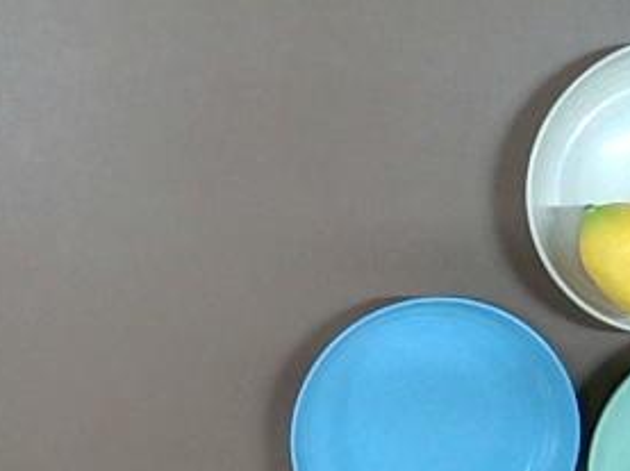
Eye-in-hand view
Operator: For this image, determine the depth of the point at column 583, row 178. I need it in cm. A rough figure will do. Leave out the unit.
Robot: 64
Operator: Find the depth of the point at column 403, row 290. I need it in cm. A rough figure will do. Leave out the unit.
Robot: 63
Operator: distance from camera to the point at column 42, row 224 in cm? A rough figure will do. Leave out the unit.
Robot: 60
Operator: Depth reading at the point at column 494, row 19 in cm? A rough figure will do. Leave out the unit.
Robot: 63
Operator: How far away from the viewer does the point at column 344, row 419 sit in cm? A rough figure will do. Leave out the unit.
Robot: 63
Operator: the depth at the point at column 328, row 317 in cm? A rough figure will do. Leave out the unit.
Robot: 63
